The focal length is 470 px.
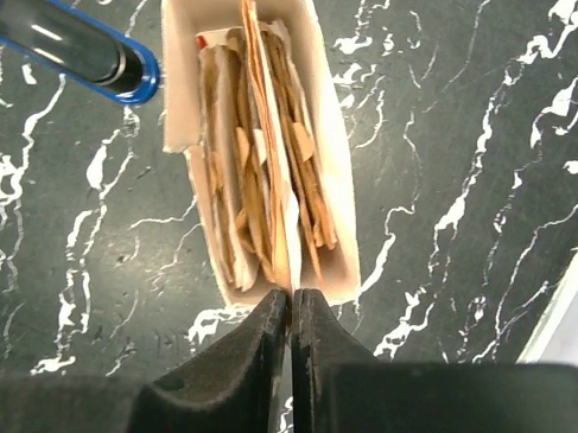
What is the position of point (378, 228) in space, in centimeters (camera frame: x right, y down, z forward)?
(6.3, 0.9, 32.8)

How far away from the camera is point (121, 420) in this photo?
0.033m

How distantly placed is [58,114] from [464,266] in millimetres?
292

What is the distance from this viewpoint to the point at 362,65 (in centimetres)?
30.6

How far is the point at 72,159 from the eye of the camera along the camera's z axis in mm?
299

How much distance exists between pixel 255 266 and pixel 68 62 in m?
0.141

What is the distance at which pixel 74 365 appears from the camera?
32.4 cm

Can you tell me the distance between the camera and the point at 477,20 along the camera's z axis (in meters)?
0.308

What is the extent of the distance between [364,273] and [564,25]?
0.219 metres

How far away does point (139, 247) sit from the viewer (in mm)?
314

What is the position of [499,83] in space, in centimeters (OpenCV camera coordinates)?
(14.5, -9.1, 31.8)

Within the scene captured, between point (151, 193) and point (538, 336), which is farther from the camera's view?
point (538, 336)

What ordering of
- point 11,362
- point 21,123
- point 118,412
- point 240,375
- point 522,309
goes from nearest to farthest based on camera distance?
point 118,412 → point 240,375 → point 21,123 → point 11,362 → point 522,309

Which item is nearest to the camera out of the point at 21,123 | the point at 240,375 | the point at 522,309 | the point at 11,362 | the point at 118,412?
the point at 118,412

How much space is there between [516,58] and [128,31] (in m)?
0.252

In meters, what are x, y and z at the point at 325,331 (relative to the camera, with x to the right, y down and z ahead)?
(0.008, 0.025, 0.101)

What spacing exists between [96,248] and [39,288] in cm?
4.6

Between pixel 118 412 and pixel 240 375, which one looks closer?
pixel 118 412

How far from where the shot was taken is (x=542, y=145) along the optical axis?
32.9 centimetres

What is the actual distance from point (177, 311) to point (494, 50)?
0.280m

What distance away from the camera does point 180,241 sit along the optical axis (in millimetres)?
316

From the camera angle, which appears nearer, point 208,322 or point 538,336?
point 208,322

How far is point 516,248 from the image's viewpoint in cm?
34.3
